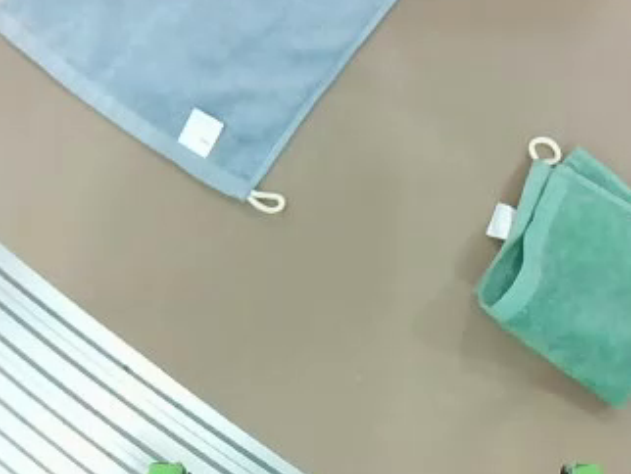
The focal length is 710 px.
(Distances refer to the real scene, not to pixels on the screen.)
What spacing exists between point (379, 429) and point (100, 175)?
1.108 ft

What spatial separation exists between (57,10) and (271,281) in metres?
0.346

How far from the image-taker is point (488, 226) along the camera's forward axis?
24.31 inches

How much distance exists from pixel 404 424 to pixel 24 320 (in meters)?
0.439

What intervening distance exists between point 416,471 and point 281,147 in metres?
0.309

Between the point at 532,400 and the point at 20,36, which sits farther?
the point at 20,36

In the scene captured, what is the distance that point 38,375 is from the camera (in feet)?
2.438

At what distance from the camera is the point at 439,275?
2.012ft

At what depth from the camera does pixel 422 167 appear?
2.054 ft

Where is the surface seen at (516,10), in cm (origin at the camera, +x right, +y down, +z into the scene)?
(19.0, -22.2, 64.6)

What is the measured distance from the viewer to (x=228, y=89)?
2.090ft

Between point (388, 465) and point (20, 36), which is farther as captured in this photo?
point (20, 36)

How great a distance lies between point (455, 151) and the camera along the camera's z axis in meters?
0.628

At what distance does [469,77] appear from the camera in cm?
63.7

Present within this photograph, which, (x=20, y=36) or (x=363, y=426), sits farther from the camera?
(x=20, y=36)

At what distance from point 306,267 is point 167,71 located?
224 millimetres

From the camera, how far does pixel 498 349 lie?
0.604 meters

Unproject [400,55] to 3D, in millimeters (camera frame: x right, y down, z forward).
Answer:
(77, -168, 640)

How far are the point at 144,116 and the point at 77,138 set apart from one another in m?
0.067

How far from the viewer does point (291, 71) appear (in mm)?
639

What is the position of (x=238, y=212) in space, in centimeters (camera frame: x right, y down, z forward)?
(-6.8, -2.2, 62.3)
